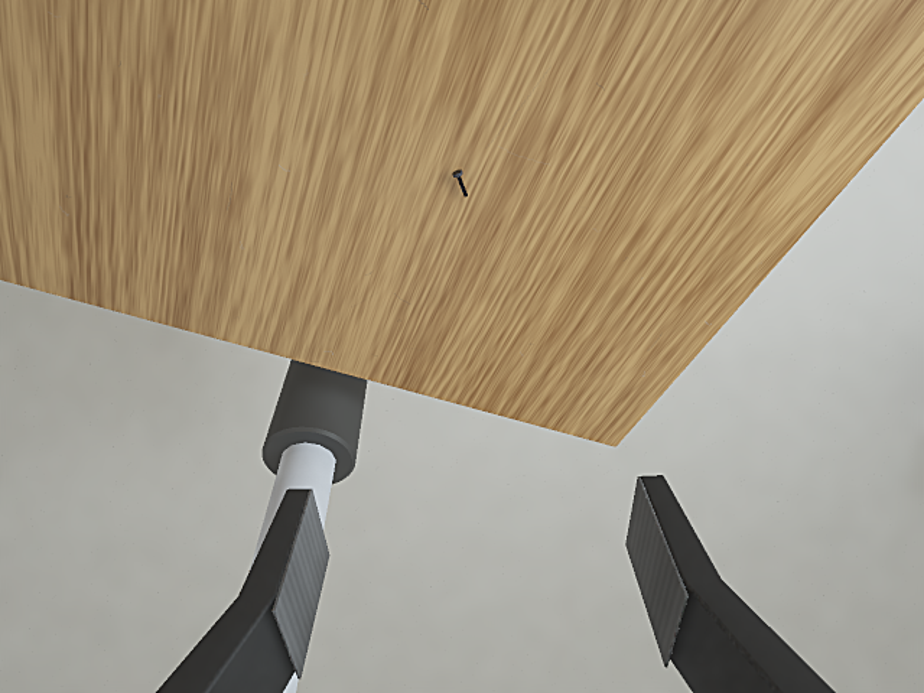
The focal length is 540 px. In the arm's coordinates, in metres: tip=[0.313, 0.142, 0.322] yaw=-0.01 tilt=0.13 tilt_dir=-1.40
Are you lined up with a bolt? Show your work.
Bolt: pixel (459, 179)
Spot straight below the gripper: (449, 125)
Gap right in the picture ≈ 0.004 m
Gap up in the picture ≈ -0.035 m
Picture right, in the arm's axes = (cos(yaw), sin(yaw)) = (cos(-0.01), sin(-0.01)) = (1.000, -0.010)
Picture up, in the arm's axes = (-sin(yaw), cos(yaw)) = (0.010, 1.000)
Move = gap right × picture right + gap up × picture up = 0.004 × (1.000, -0.010) + (-0.035) × (0.010, 1.000) = (0.004, -0.035) m
Goal = tip + move = (0.313, 0.142) + (0.004, -0.035) = (0.317, 0.107) m
Length of the move = √(0.004² + (-0.035)²) = 0.035 m
Lined up (within 0.02 m)? 0.035 ≥ 0.02, so no
